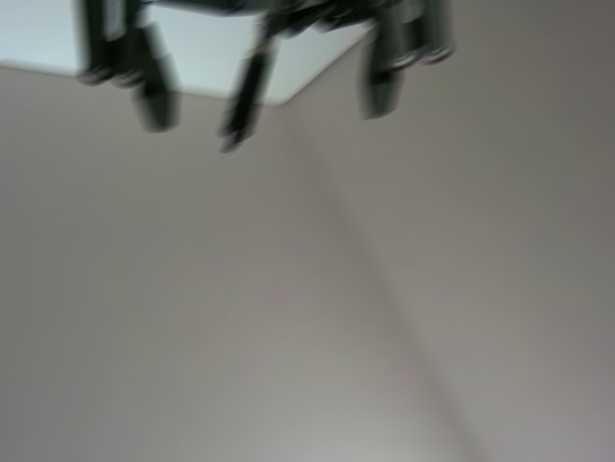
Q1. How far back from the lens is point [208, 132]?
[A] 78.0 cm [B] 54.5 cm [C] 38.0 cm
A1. A

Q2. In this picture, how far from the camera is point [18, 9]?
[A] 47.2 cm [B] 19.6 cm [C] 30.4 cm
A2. A

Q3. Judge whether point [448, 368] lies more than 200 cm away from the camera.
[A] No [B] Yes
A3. A

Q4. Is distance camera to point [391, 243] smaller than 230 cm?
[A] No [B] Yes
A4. B

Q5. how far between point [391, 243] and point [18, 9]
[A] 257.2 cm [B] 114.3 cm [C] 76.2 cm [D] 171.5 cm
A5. C

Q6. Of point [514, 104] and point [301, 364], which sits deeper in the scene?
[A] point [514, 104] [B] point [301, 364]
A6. A

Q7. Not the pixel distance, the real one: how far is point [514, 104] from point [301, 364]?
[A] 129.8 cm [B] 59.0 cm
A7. B

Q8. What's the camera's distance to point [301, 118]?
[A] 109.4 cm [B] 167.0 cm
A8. A

